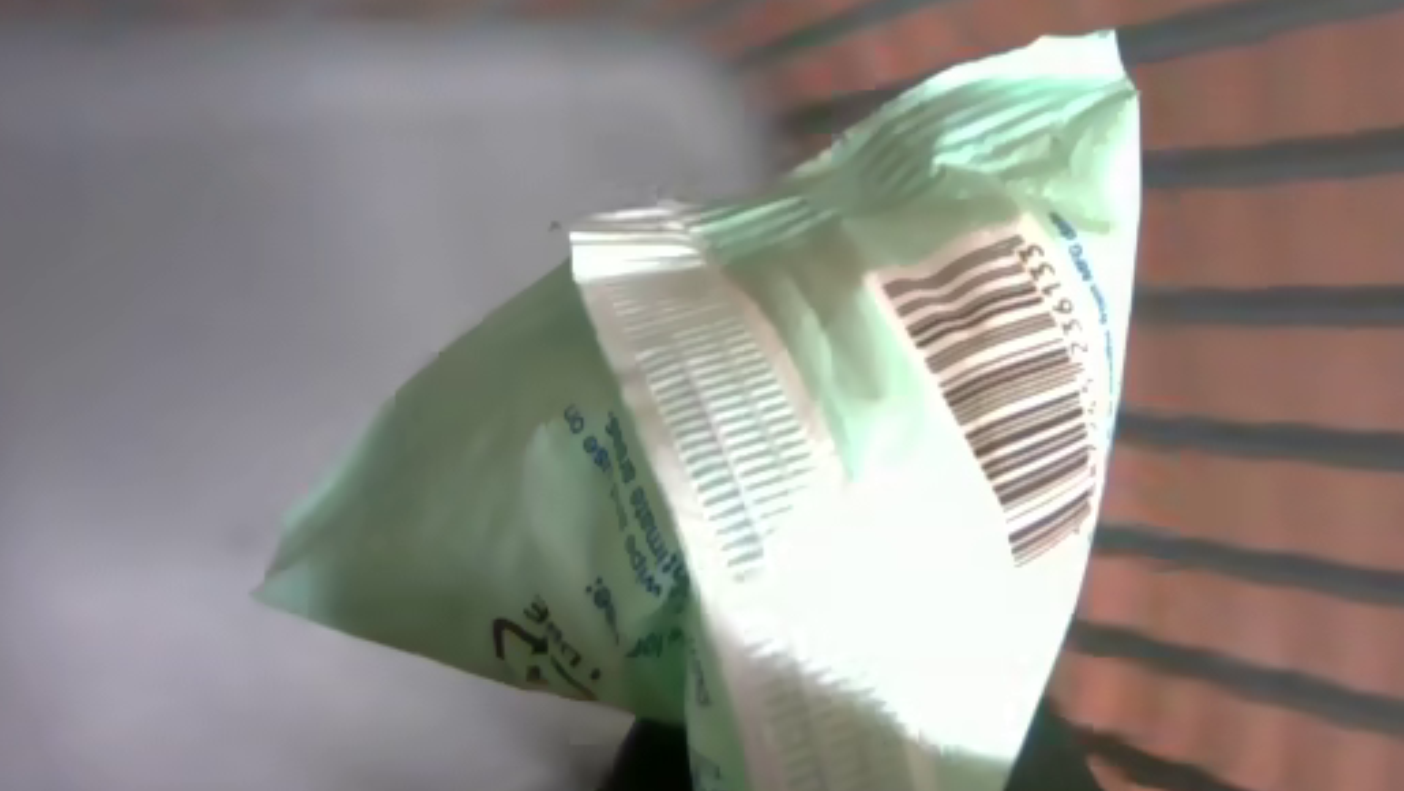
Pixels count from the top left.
A person faces the camera. To push the printed black barcode toward the packet at pixel (707, 508), which way should they slide it, their left or right? Answer: right
If the printed black barcode were pushed straight away from the packet at pixel (707, 508), which way would it move from the camera's view, right or left? Answer: right
